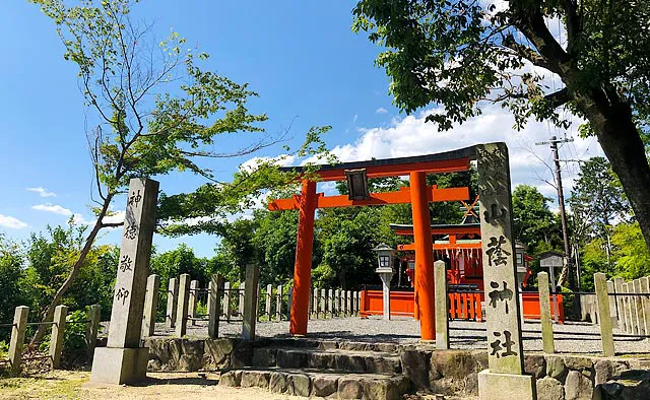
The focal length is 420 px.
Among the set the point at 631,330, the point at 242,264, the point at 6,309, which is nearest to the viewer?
the point at 631,330

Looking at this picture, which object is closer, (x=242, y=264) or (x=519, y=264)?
(x=519, y=264)

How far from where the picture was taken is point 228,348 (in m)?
8.18

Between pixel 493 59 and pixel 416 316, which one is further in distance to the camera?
pixel 416 316

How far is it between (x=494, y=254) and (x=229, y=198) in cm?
536

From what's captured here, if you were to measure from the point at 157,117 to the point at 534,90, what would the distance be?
290 inches

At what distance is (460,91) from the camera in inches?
282

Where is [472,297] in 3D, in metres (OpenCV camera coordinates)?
(4.60, 3.05, 13.09)

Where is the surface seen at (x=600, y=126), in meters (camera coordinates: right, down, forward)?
(3.58, -0.96, 5.47)

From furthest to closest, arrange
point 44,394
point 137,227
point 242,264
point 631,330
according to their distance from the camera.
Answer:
point 242,264 > point 631,330 > point 137,227 > point 44,394

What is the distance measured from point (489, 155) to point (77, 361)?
845cm

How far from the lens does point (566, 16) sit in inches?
239

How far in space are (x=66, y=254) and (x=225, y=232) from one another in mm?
5168

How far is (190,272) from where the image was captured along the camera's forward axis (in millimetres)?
21812

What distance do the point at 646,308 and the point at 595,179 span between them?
108 ft

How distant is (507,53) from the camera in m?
7.12

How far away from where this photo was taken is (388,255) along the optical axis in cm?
1430

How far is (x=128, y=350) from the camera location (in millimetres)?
6801

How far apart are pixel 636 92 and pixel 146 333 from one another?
1000cm

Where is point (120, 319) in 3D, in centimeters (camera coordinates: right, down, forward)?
(-339, 198, 697)

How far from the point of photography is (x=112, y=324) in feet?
23.0

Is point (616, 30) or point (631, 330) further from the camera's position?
point (631, 330)

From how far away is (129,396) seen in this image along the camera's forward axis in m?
5.93
